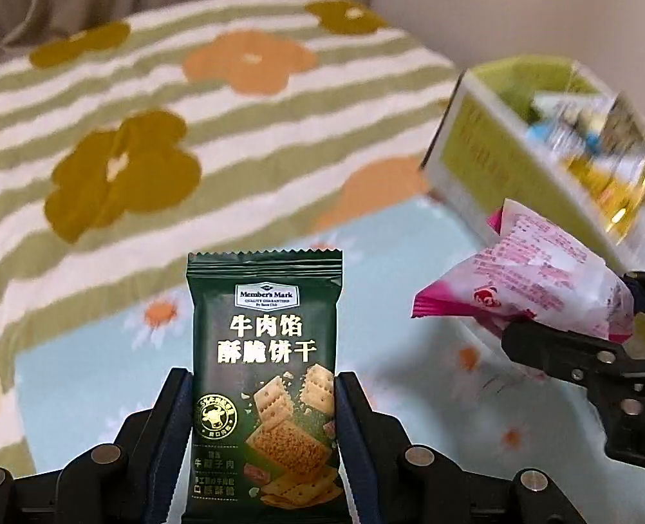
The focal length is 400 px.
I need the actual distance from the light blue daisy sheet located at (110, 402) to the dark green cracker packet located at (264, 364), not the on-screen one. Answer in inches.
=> About 7 inches, straight-line.
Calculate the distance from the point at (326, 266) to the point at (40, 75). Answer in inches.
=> approx 37 inches
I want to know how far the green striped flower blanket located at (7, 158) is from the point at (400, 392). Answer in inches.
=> Approximately 29 inches.
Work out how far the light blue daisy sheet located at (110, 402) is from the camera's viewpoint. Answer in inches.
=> About 9 inches from the camera.
